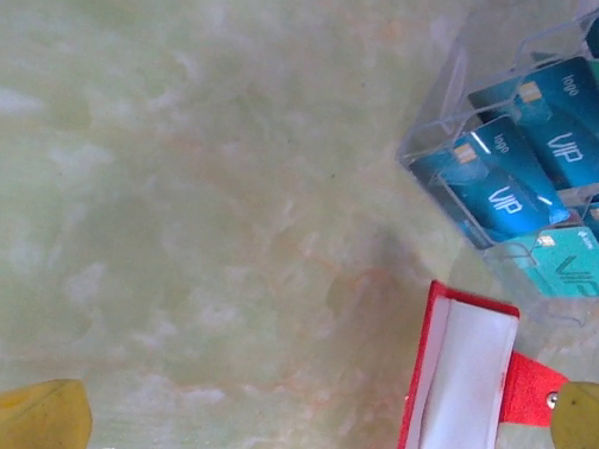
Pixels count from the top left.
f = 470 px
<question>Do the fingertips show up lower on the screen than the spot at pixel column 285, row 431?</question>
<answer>No.</answer>
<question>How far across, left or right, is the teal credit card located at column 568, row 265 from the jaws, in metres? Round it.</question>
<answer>Right by 0.16 metres.</answer>
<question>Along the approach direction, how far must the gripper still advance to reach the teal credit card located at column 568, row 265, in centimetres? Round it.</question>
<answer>About 19 centimetres.</answer>
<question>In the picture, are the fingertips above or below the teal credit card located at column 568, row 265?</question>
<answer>Below.</answer>
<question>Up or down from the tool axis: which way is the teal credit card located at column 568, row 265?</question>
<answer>Down.</answer>
